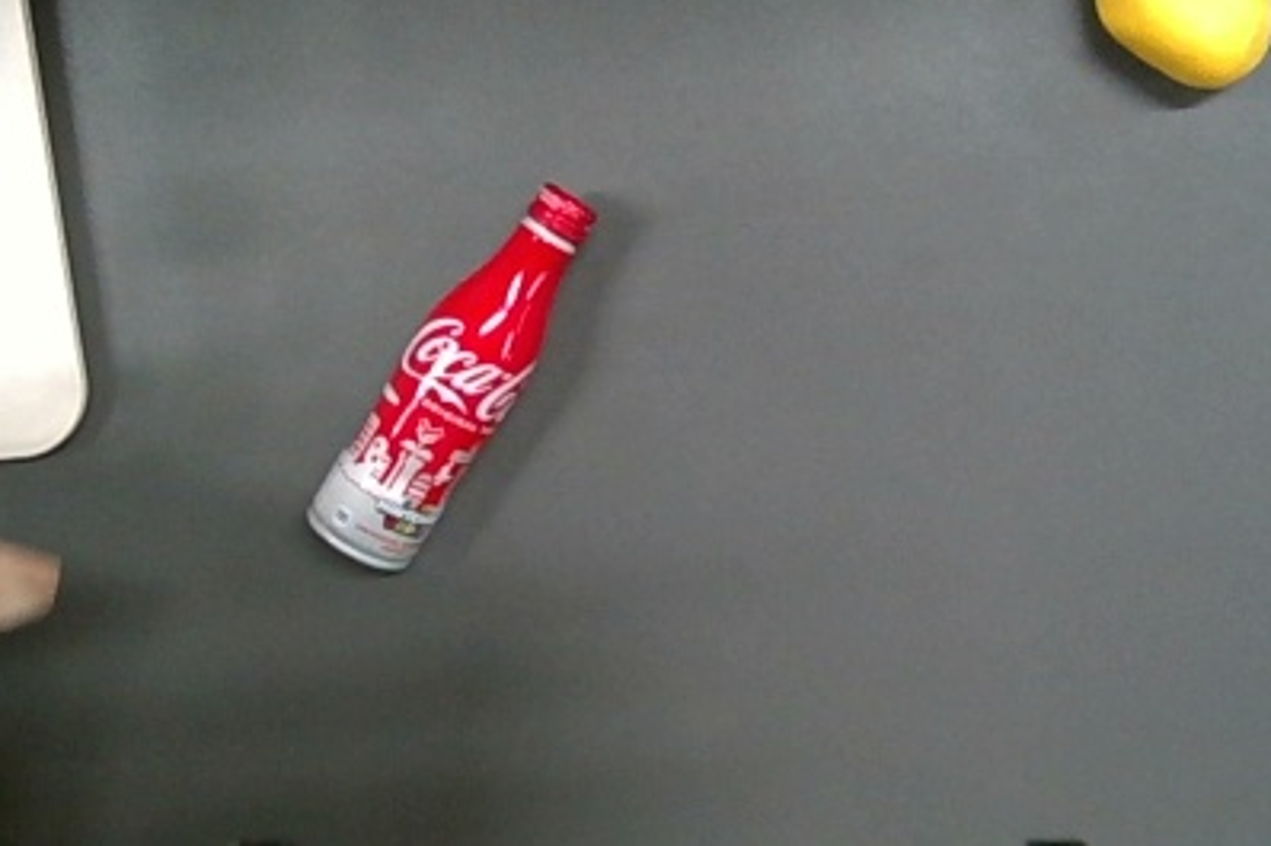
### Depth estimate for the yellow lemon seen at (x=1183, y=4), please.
20.0 inches

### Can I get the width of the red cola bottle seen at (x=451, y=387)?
1.9 inches

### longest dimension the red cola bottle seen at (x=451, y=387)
7.5 inches

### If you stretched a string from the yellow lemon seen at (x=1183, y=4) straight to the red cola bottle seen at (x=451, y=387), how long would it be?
13.7 inches

